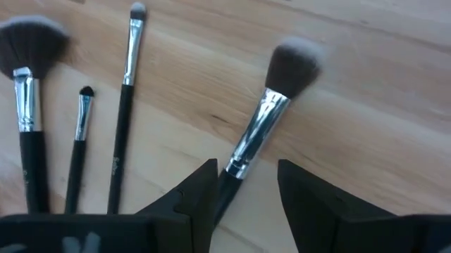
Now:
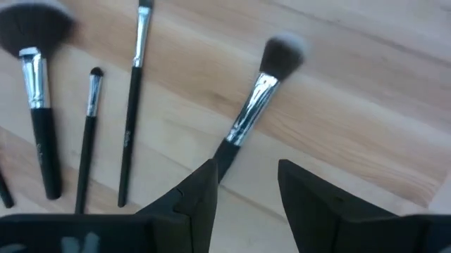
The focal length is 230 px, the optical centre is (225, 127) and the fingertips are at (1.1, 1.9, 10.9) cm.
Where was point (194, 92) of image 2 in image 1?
[191, 113]
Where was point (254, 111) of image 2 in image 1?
[258, 135]
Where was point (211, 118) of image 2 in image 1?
[208, 143]
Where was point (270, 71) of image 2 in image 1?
[278, 86]
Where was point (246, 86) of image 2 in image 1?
[249, 105]
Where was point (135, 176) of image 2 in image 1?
[125, 205]
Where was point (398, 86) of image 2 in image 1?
out of view
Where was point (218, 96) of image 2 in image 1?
[217, 117]
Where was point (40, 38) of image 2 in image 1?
[33, 57]
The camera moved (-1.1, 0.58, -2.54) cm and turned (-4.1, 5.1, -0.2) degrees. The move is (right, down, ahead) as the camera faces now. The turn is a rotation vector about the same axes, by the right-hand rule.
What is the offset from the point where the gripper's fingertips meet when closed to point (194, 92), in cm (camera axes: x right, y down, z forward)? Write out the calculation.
In image 1: (191, 113)
Lens distortion: small
Corrected for the turn = (191, 113) rotated by (4.1, -5.1, 0.2) degrees = (169, 96)
Shift in x = 169 - 194 = -25 px
Pixels from centre = 169 - 225 = -56 px
Depth = (focal length * move right - pixels from centre * move ahead) / shift = (230 * (-1.1) - (-56) * (-2.54)) / (-25) = (-253 - 142.24) / (-25) = -395.24 / (-25) = 15.8 cm
Right of the camera = (x - centre x) * depth / focal length = (194 - 225) * 15.8 / 230 = -2.1 cm
Down from the camera = (y - centre y) * depth / focal length = (92 - 127) * 15.8 / 230 = -2.4 cm
From the fingertips = (right, down, depth) - fingertips = (-2.1, -2.4, 15.8) - (1.1, 1.9, 10.9) = (-3.2, -4.3, 4.9) cm
Would closing now pinch that exact spot? no
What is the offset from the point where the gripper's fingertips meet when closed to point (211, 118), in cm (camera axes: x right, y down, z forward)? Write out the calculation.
In image 1: (208, 143)
Lens distortion: small
Corrected for the turn = (208, 143) rotated by (4.1, -5.1, 0.2) degrees = (187, 126)
Shift in x = 187 - 211 = -24 px
Pixels from centre = 187 - 225 = -38 px
Depth = (focal length * move right - pixels from centre * move ahead) / shift = (230 * (-1.1) - (-38) * (-2.54)) / (-24) = (-253 - 96.52) / (-24) = -349.52 / (-24) = 14.6 cm
Right of the camera = (x - centre x) * depth / focal length = (211 - 225) * 14.6 / 230 = -0.9 cm
Down from the camera = (y - centre y) * depth / focal length = (118 - 127) * 14.6 / 230 = -0.6 cm
From the fingertips = (right, down, depth) - fingertips = (-0.9, -0.6, 14.6) - (1.1, 1.9, 10.9) = (-2.0, -2.5, 3.7) cm
Would closing now pinch that exact spot? no
